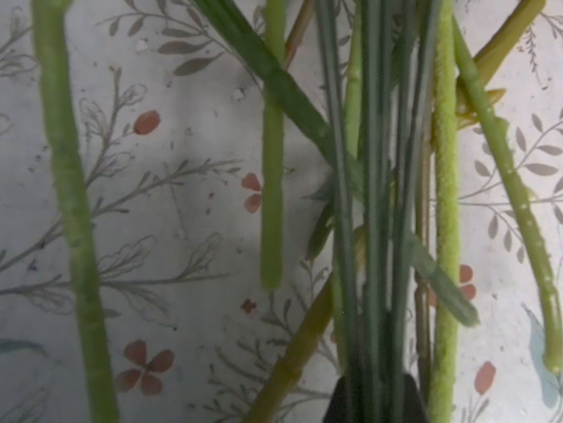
what's the real distance the point at (21, 247) to the point at (217, 294)
Tell me briefly. A string stretched from the point at (21, 247) to the point at (217, 294) would measure 0.052 m.
Is the distance from the camera to the point at (345, 369) greater than the distance to the point at (551, 31)? (yes/no) No
Is the point at (21, 247) less than 0.3 m from the camera? (yes/no) Yes
Tell me the distance between the point at (345, 369) and the point at (286, 141). Tell me briefly. The distance from the point at (345, 369) to the point at (286, 141) is 0.072 m.
